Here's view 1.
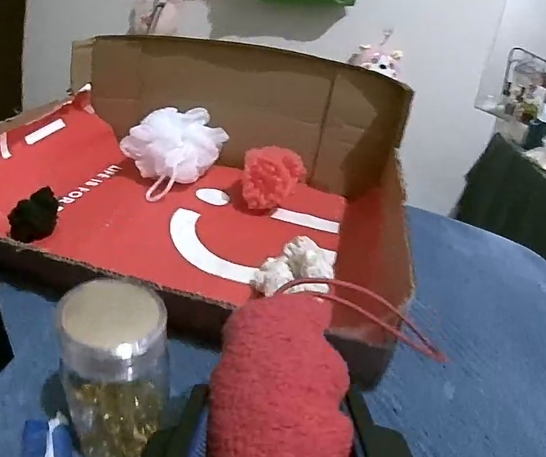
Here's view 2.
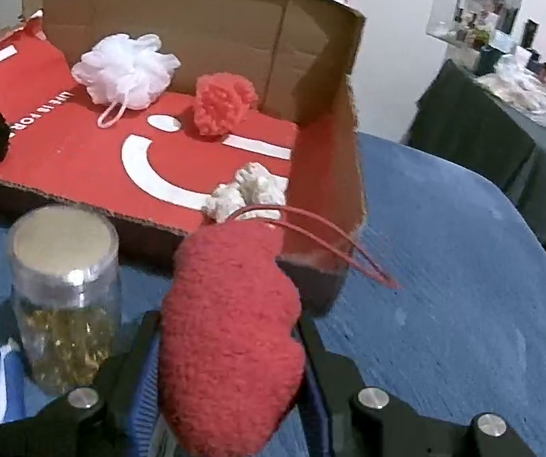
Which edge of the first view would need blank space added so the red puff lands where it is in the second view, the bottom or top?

bottom

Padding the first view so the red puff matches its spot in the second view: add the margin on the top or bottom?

bottom

